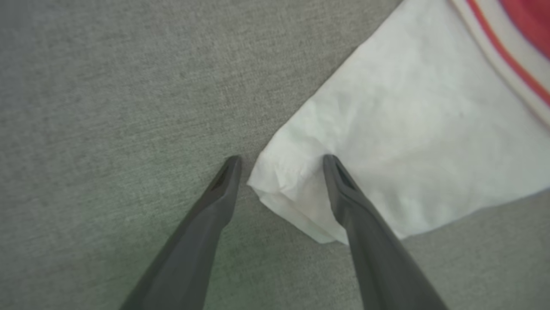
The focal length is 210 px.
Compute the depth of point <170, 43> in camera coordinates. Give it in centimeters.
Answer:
It's roughly 8.3 cm from the lens.
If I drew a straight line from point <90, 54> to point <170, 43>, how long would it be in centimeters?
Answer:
~3.3 cm
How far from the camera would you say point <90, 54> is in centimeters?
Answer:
The camera is 8.1 cm from point <90, 54>.
